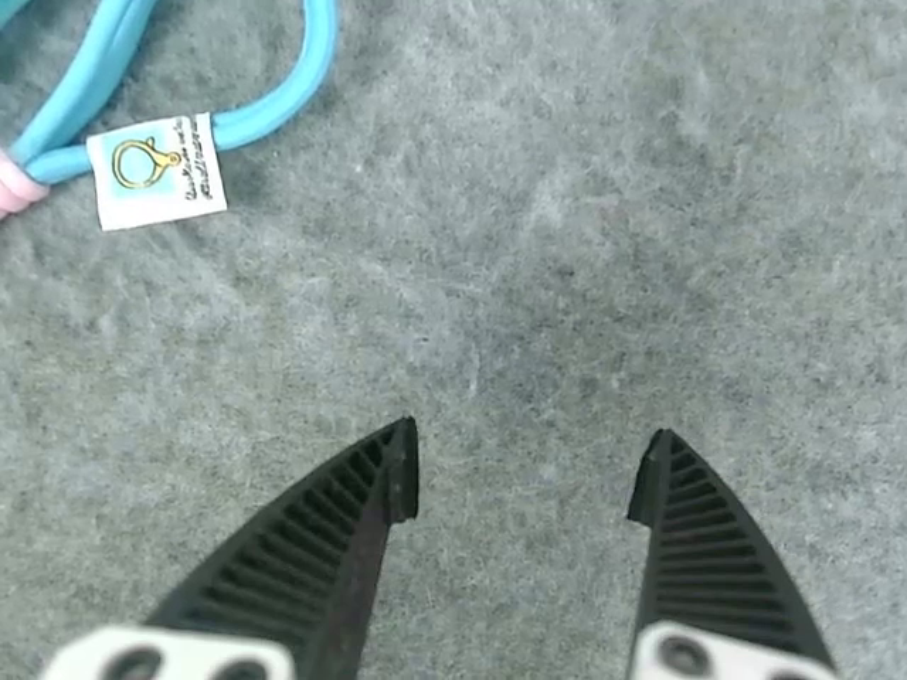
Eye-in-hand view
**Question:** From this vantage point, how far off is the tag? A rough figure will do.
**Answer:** 16 centimeters.

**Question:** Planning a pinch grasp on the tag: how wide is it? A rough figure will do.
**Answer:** 3 centimeters.

